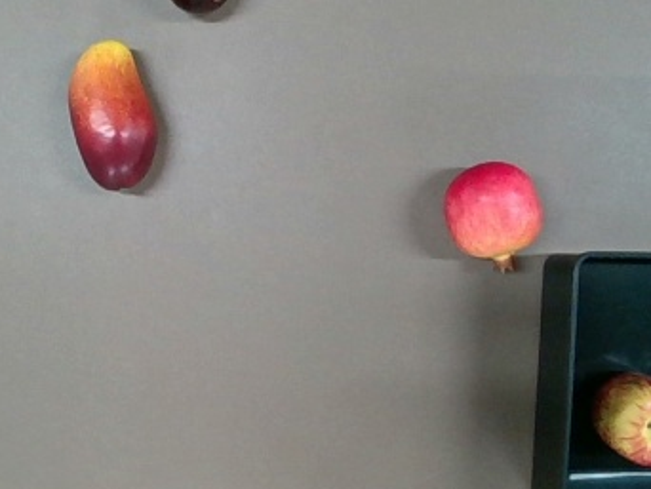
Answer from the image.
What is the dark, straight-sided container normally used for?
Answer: It is normally used for holding or storing items.
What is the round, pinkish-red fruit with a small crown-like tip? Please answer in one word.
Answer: Pomegranate
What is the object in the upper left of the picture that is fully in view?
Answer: It is a mango, coloured yellow at the top and dark red at the bottom.
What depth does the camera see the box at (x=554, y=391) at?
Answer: 23.3 inches
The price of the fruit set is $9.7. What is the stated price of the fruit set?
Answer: The price is $9.7.
